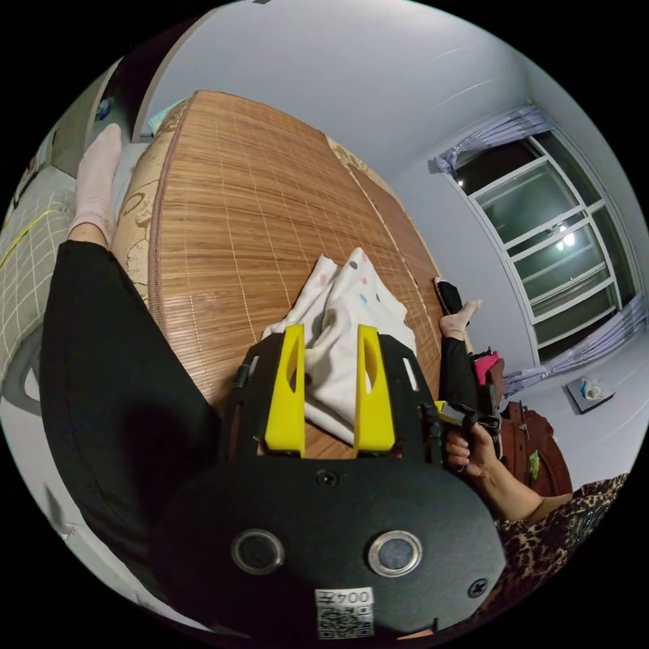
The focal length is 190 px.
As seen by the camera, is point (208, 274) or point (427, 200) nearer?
point (208, 274)

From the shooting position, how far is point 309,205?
532 millimetres

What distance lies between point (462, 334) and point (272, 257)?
41.70 inches

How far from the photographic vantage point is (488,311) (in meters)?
2.062

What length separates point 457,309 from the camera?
3.926 feet

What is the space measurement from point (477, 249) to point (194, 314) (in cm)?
306.8

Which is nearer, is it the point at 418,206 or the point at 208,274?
the point at 208,274

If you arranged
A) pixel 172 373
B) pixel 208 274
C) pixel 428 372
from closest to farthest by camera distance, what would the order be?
pixel 172 373, pixel 208 274, pixel 428 372

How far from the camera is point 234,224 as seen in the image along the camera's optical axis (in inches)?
12.98

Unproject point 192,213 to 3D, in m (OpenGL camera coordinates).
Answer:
(-0.259, 0.221, -0.267)

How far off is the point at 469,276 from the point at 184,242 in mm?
2964

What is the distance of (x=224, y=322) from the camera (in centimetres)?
27.0

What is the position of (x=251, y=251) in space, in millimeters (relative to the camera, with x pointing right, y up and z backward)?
(-152, 154, -339)

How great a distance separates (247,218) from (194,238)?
13.8 cm

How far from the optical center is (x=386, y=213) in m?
1.100

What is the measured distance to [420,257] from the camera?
1.255m

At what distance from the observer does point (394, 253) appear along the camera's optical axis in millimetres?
881

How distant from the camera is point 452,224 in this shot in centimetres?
214.4

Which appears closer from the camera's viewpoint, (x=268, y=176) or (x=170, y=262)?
(x=170, y=262)

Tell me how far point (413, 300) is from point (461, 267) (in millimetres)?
2131

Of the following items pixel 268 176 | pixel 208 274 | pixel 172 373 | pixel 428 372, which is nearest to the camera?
pixel 172 373

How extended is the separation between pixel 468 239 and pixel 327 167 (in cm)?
238.0

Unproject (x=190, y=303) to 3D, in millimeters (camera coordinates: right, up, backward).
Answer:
(-205, 39, -240)
